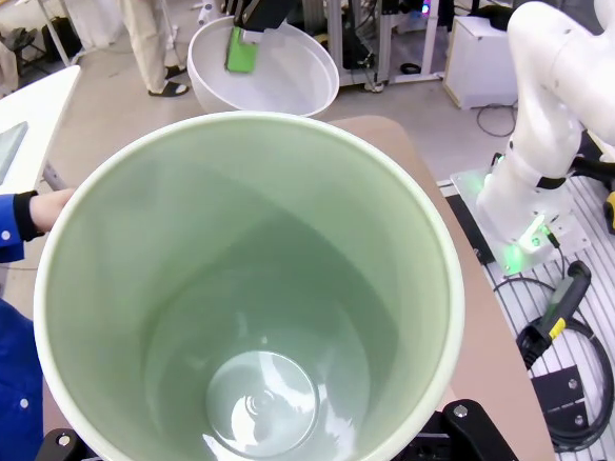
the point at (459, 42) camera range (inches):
70.0
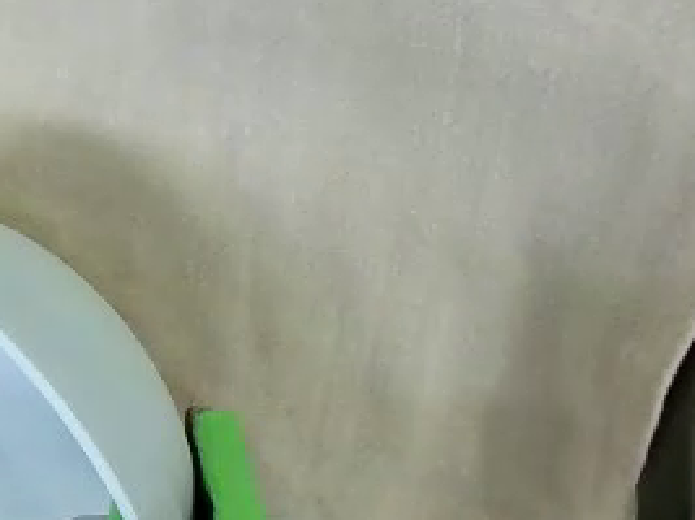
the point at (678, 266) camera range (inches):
5.9
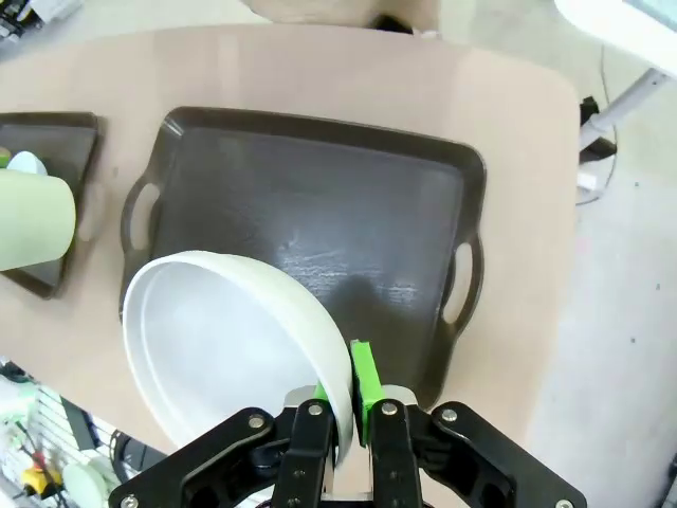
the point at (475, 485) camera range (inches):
3.5
